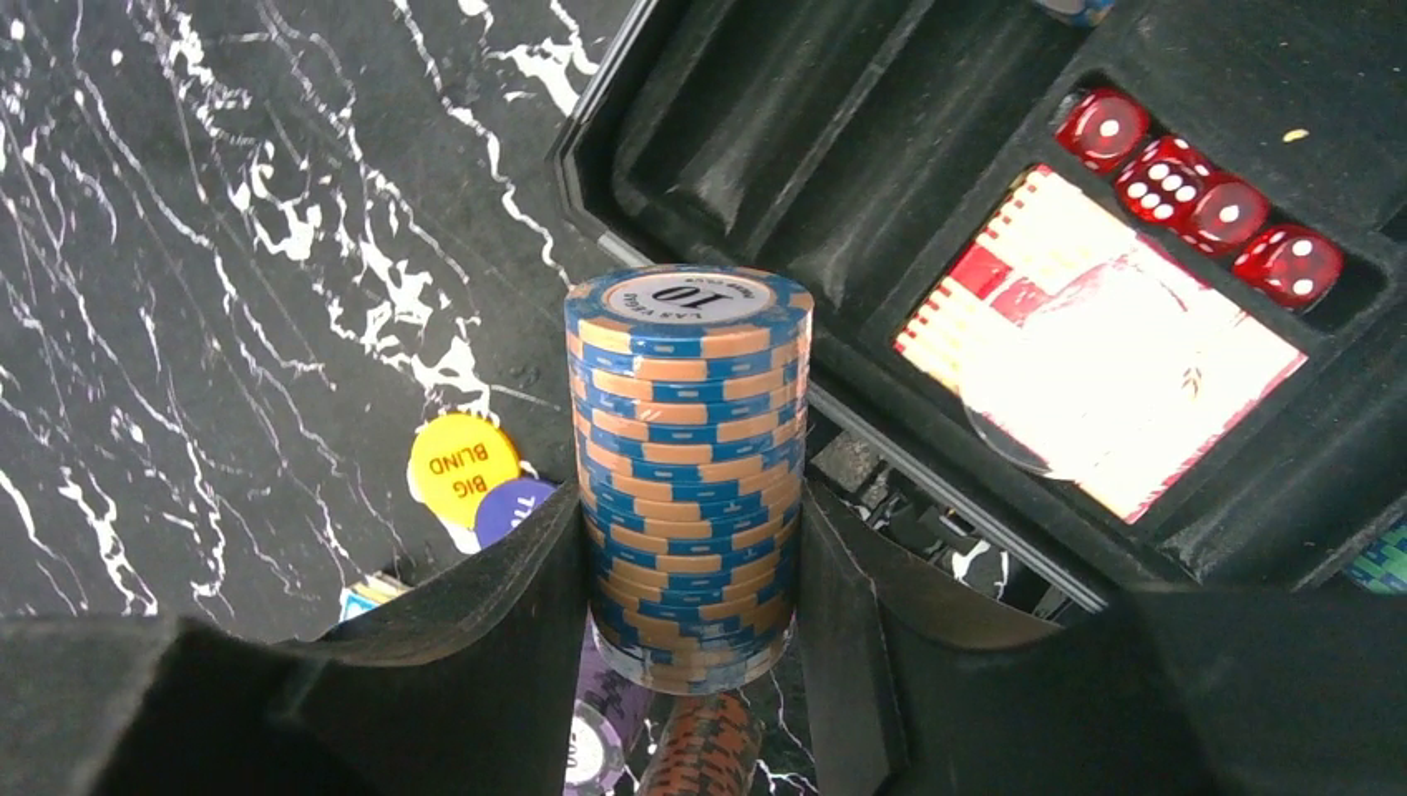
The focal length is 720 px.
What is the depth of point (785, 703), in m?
0.293
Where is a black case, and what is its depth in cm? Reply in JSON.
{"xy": [803, 136], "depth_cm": 22.0}
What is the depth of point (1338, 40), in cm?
19.6
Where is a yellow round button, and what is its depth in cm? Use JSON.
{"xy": [462, 451], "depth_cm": 29.3}
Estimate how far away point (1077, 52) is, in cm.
19.4
